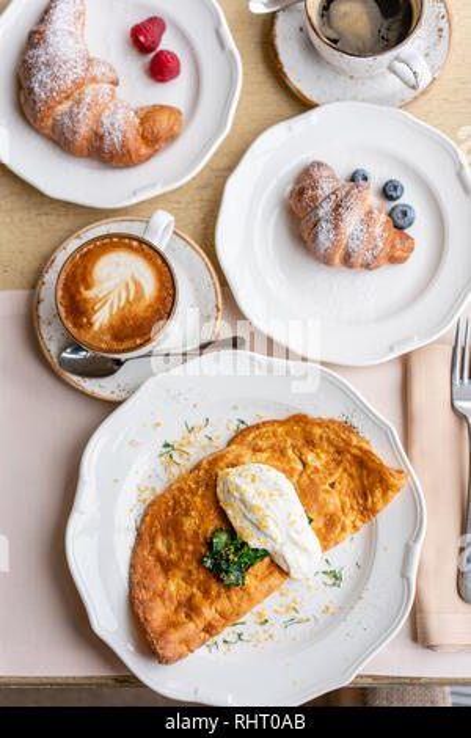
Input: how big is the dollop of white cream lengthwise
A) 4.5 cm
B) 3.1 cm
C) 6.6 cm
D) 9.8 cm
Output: D
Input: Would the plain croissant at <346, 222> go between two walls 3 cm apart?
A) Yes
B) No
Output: B
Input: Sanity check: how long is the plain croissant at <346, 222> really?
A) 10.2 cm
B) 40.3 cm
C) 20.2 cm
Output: A
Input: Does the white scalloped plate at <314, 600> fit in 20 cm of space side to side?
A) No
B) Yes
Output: A
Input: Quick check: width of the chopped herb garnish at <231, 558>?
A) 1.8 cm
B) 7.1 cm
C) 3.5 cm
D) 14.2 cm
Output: C
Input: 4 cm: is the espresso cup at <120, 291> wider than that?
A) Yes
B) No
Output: A
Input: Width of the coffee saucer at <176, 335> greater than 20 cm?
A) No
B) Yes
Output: A
